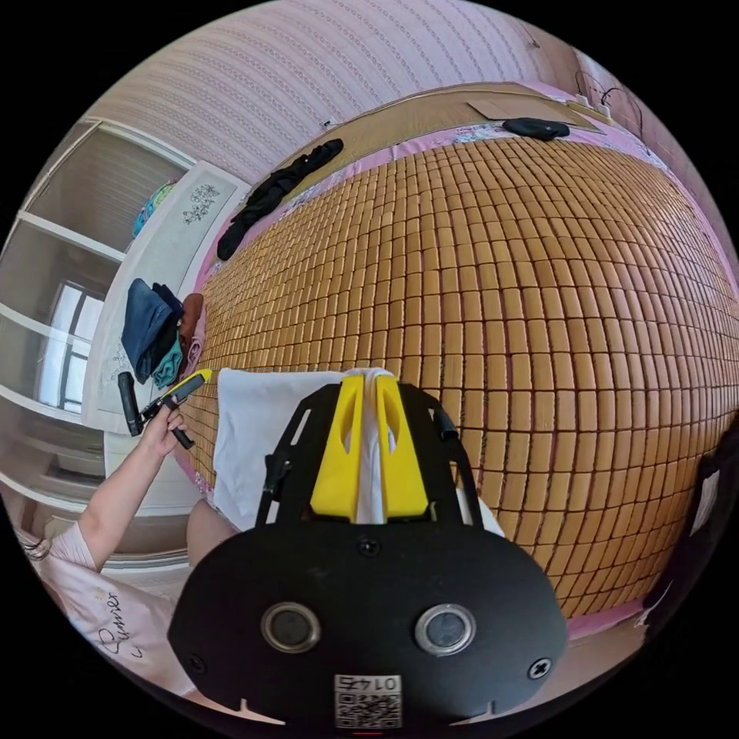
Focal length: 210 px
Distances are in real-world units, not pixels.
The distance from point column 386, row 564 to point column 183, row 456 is 36.9 in.
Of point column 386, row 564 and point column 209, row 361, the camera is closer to point column 386, row 564.
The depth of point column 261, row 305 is 18.3 in.
